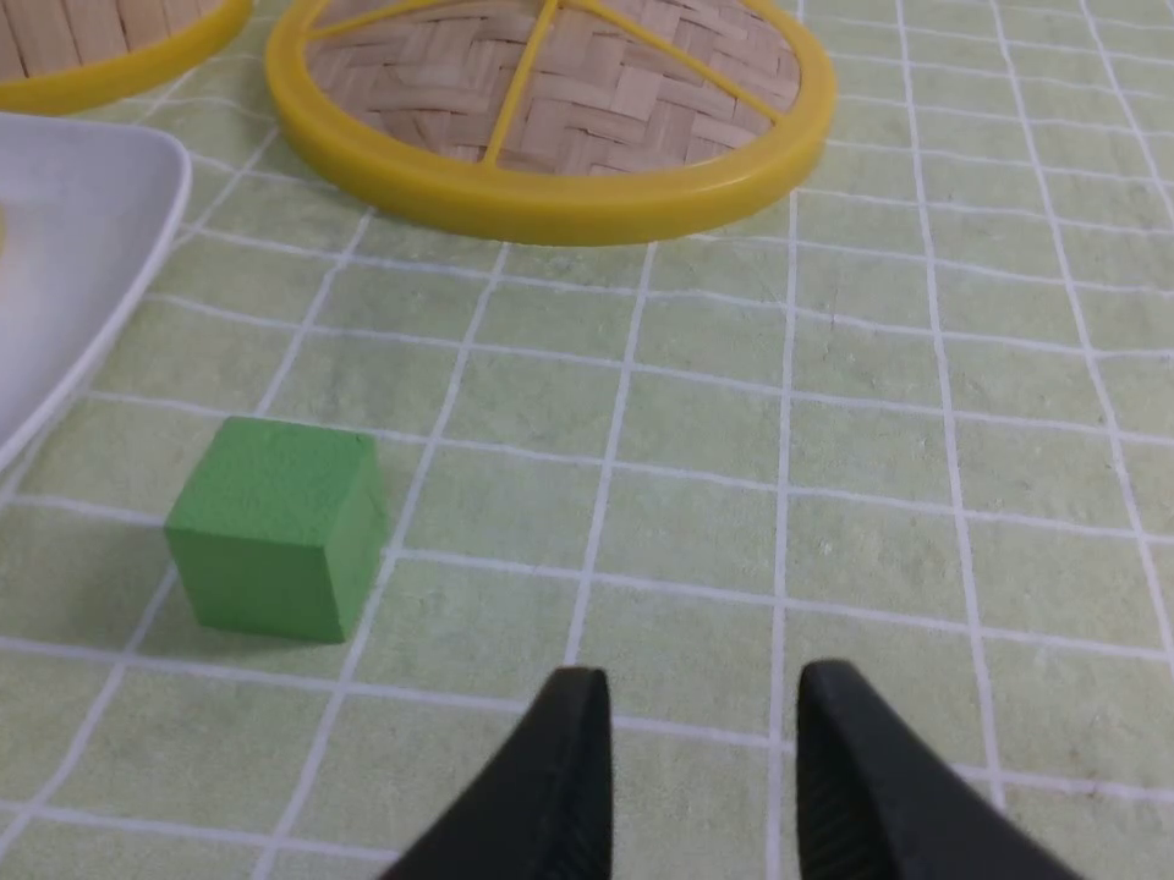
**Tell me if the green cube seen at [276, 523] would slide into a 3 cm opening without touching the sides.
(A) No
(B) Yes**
(A)

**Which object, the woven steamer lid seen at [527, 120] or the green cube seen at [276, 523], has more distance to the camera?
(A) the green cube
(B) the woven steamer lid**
(B)

